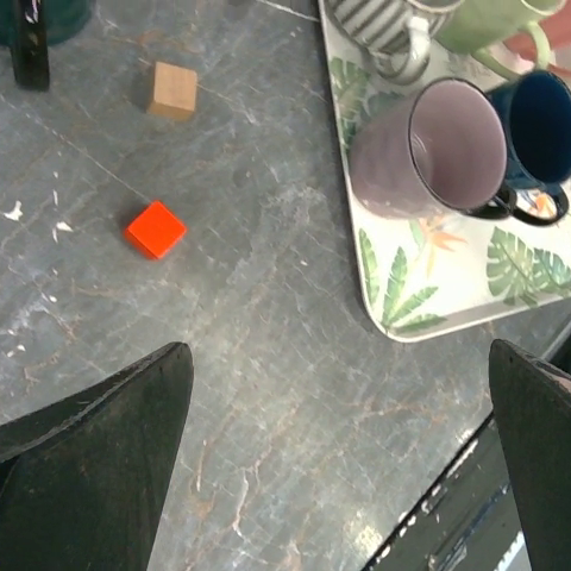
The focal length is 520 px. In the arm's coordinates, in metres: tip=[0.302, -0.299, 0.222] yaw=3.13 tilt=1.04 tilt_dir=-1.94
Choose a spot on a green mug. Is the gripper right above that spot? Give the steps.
Green mug: at (475, 36)
Spot straight below the gripper: (172, 334)
Offset right in the picture ~ 0.228 m
Offset up in the picture ~ 0.241 m
Picture right, in the arm's axes = (cos(yaw), sin(yaw)) = (cos(3.13), sin(3.13)) = (-1.000, 0.012)
Picture up, in the arm's axes = (-sin(yaw), cos(yaw)) = (-0.012, -1.000)
Move = offset right * picture right + offset up * picture up = 0.228 * (-1.000, 0.012) + 0.241 * (-0.012, -1.000) = (-0.231, -0.238) m
Goal = tip + move = (0.302, -0.299) + (-0.231, -0.238) = (0.071, -0.537) m
Distance to move = sqrt((-0.231)**2 + (-0.238)**2) = 0.332 m
Lined up (within 0.02 m)? 0.332 >= 0.02, so no
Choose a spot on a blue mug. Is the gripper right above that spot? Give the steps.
Blue mug: at (534, 104)
Spot straight below the gripper: (172, 334)
Offset right in the picture ~ 0.262 m
Offset up in the picture ~ 0.180 m
Picture right, in the arm's axes = (cos(yaw), sin(yaw)) = (cos(3.13), sin(3.13)) = (-1.000, 0.012)
Picture up, in the arm's axes = (-sin(yaw), cos(yaw)) = (-0.012, -1.000)
Move = offset right * picture right + offset up * picture up = 0.262 * (-1.000, 0.012) + 0.180 * (-0.012, -1.000) = (-0.264, -0.177) m
Goal = tip + move = (0.302, -0.299) + (-0.264, -0.177) = (0.038, -0.476) m
Distance to move = sqrt((-0.264)**2 + (-0.177)**2) = 0.318 m
Lined up (within 0.02 m)? 0.318 >= 0.02, so no
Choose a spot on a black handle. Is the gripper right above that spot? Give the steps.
Black handle: at (30, 56)
Spot straight below the gripper: (172, 334)
Offset right in the picture ~ -0.082 m
Offset up in the picture ~ 0.140 m
Picture right, in the arm's axes = (cos(yaw), sin(yaw)) = (cos(3.13), sin(3.13)) = (-1.000, 0.012)
Picture up, in the arm's axes = (-sin(yaw), cos(yaw)) = (-0.012, -1.000)
Move = offset right * picture right + offset up * picture up = -0.082 * (-1.000, 0.012) + 0.140 * (-0.012, -1.000) = (0.080, -0.141) m
Goal = tip + move = (0.302, -0.299) + (0.080, -0.141) = (0.382, -0.440) m
Distance to move = sqrt(0.080**2 + (-0.141)**2) = 0.162 m
Lined up (within 0.02 m)? 0.162 >= 0.02, so no
